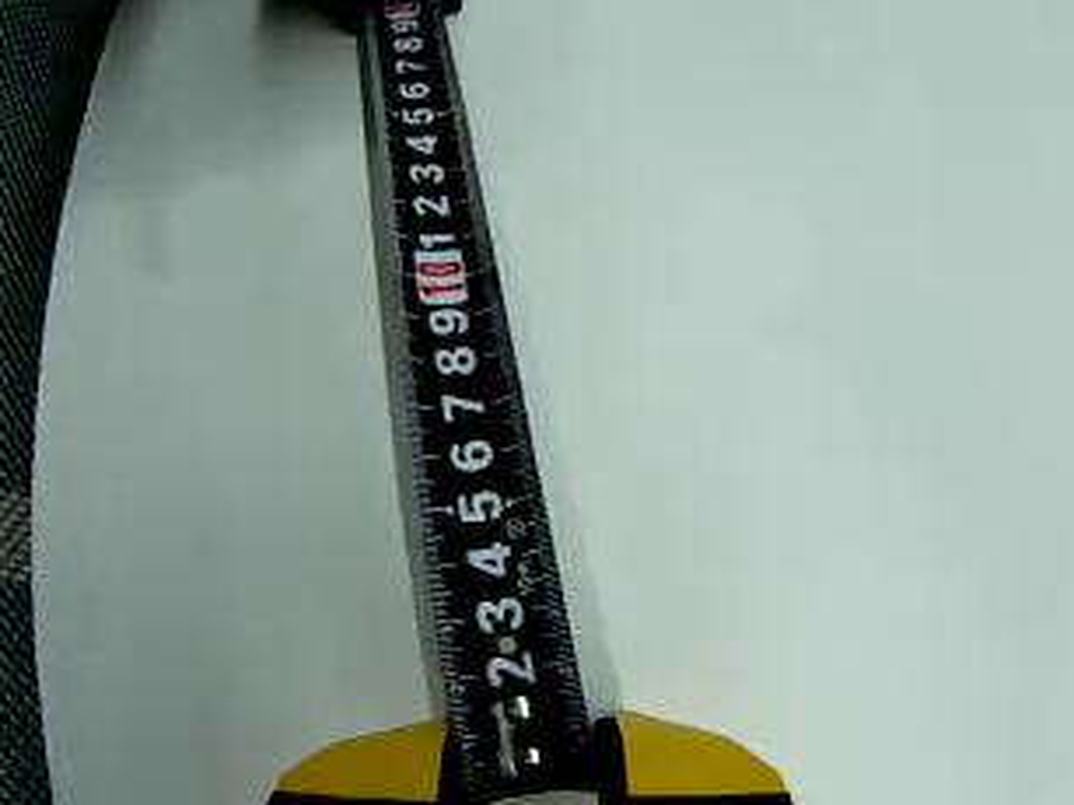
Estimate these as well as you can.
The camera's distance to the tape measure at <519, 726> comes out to 10.5 centimeters.
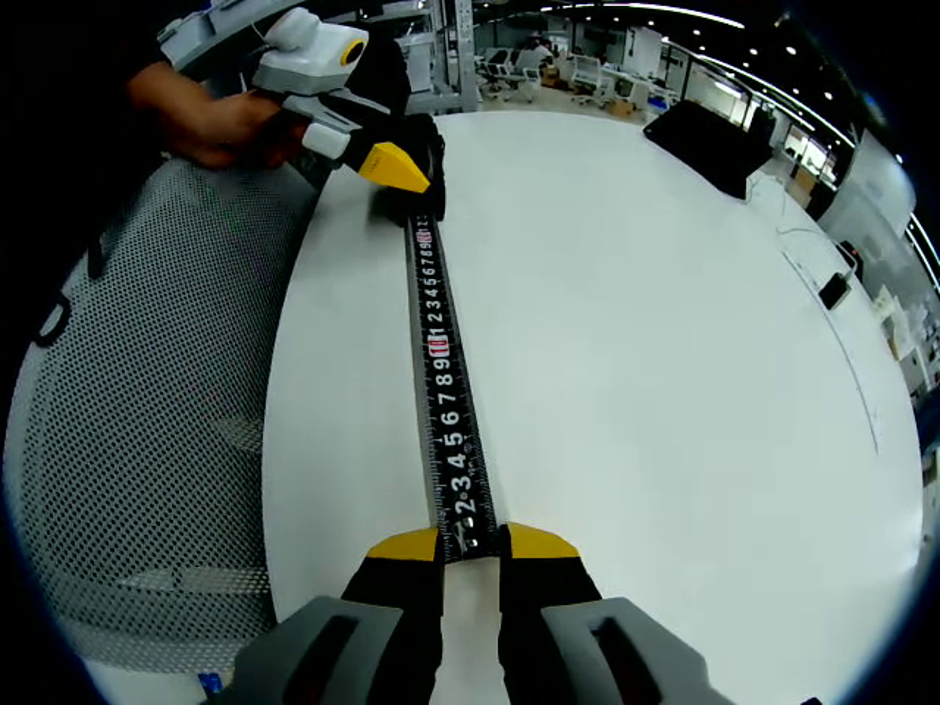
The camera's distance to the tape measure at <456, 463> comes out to 12.3 centimeters.
